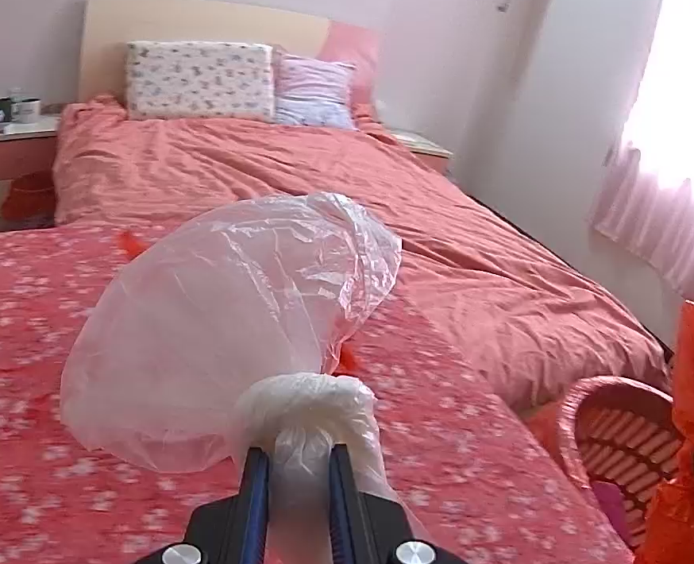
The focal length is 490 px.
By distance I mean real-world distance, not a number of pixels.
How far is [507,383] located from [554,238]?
2.30m

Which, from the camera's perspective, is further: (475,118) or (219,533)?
(475,118)

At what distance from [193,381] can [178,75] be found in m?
2.10

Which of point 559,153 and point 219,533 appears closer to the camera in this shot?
point 219,533

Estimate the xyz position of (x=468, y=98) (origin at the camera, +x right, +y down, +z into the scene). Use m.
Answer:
(0.815, -1.223, 3.021)

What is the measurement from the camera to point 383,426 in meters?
0.30

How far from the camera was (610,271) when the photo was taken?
252.7cm

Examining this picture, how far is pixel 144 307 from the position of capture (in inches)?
5.57

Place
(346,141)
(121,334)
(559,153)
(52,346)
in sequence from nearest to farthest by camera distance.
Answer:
1. (121,334)
2. (52,346)
3. (346,141)
4. (559,153)

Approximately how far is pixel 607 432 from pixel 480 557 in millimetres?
324

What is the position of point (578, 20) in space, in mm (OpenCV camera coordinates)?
(1476, -1677, 2524)

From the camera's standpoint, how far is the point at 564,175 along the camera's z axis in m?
2.77

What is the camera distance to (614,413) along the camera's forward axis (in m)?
0.46

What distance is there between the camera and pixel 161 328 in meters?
0.14

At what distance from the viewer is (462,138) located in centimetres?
316.6

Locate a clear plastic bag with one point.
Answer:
[223,330]

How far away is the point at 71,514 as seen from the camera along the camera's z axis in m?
0.19

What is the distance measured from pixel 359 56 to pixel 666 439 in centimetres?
243.5
